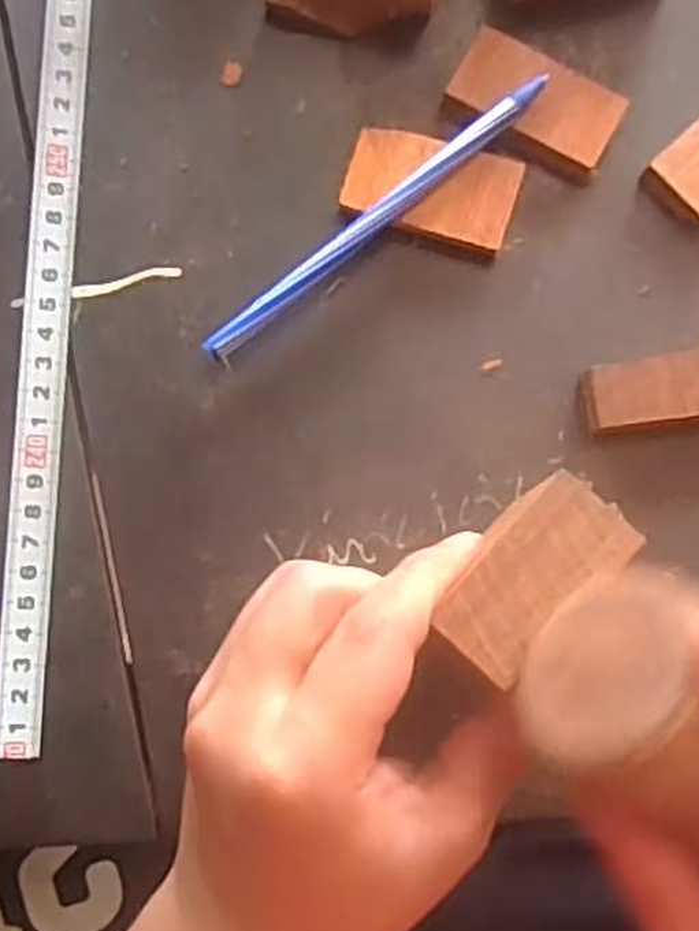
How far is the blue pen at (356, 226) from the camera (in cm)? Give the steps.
Edges: (208, 355), (547, 79)
Actual size across the line of sight ≈ 14.1 cm
Size in pixels = √((547 − 208)² + (355 − 79)²) = 437 px
Focal length ≈ 1000 px
Distance = focal length × actual size / size in pixels = 1000 × 14.1 / 437 = 32.3 cm
